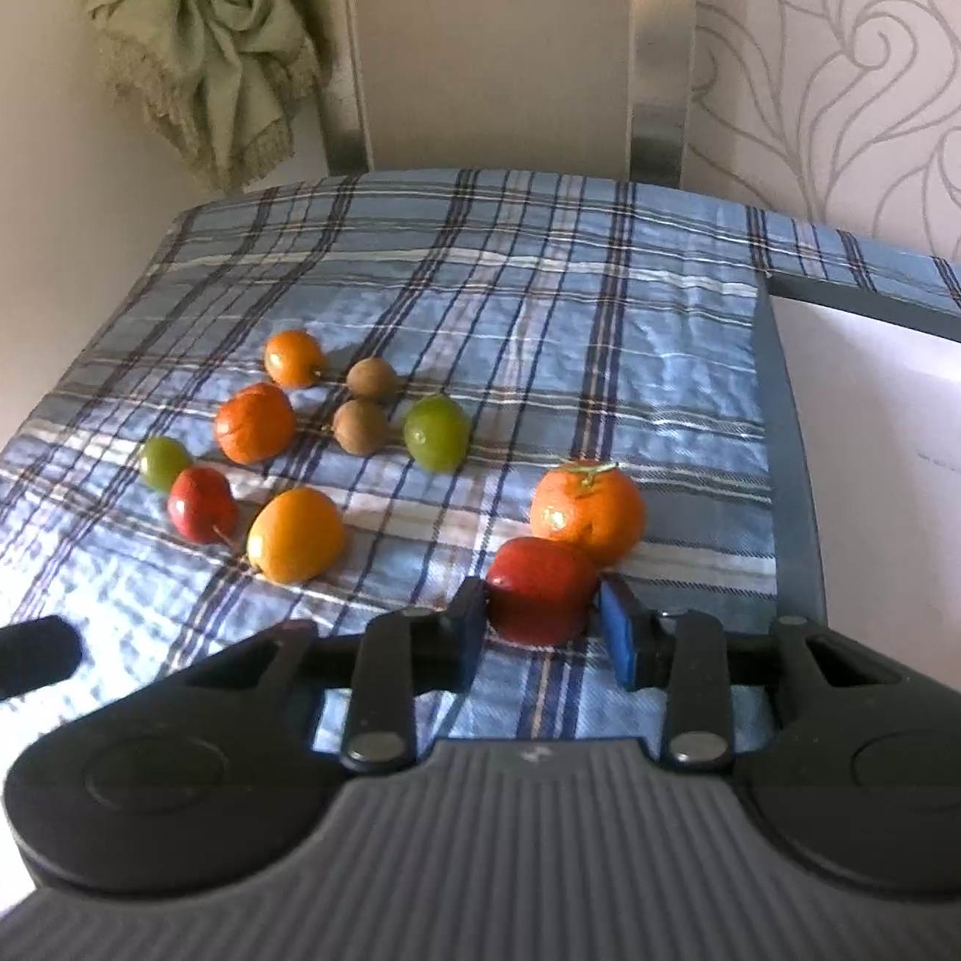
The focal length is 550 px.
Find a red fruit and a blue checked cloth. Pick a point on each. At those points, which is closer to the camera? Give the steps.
Red fruit: pixel (540, 582), depth ≈ 13.7 cm
Blue checked cloth: pixel (585, 315), depth ≈ 31.2 cm
Compare the depths: 13.7 < 31.2
Closer to the camera: red fruit
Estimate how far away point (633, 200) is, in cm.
39.6
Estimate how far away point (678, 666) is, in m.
0.076
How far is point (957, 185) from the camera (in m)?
0.425
